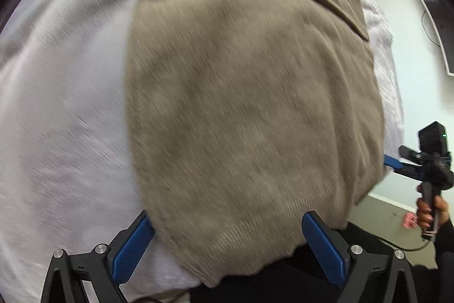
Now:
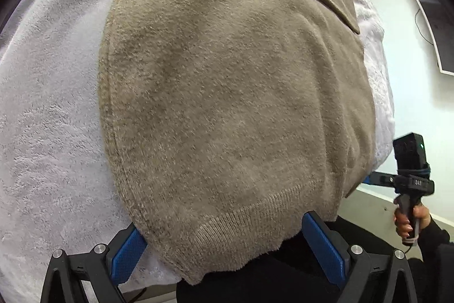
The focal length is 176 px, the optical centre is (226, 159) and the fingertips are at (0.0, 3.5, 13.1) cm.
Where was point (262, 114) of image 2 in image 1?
[279, 129]
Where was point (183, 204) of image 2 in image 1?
[205, 215]
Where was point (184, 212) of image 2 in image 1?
[205, 222]
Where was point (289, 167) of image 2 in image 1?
[304, 178]
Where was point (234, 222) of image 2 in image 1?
[253, 230]
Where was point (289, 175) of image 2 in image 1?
[303, 187]
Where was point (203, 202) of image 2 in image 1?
[224, 212]
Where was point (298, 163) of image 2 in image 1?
[312, 175]
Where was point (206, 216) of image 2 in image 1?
[226, 225]
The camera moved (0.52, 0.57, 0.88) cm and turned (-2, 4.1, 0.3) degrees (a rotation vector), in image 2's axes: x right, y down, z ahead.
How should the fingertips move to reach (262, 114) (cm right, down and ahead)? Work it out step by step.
Match in image 1: (279, 129)
Lens distortion: small
Without the rotation = (279, 129) rotated by (2, -4.1, -0.3) degrees = (266, 123)
Disparity in y = 123 - 114 = 9 px, too small to triangulate
Depth by eye ≈ 12.5 cm
Right of the camera = (x - centre x) · depth / focal length = (262 - 226) · 12.5 / 176 = 2.6 cm
Down from the camera = (y - centre y) · depth / focal length = (114 - 159) · 12.5 / 176 = -3.2 cm
From the fingertips = (right, down, depth) - fingertips = (2.6, -3.2, 12.5) - (0.0, 3.5, 13.1) = (2.6, -6.7, -0.6) cm
Would the fingertips close on that exact spot? no
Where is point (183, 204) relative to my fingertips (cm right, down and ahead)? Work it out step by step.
Match in image 1: (205, 215)
Lens distortion: too large to triangulate
Depth by eye ≈ 11.1 cm
Right of the camera ≈ -2.8 cm
Down from the camera ≈ 3.0 cm
From the fingertips = (right, down, depth) - fingertips = (-2.8, 3.0, 11.1) - (0.0, 3.5, 13.1) = (-2.8, -0.5, -2.0) cm
Would the fingertips close on that exact spot? maybe
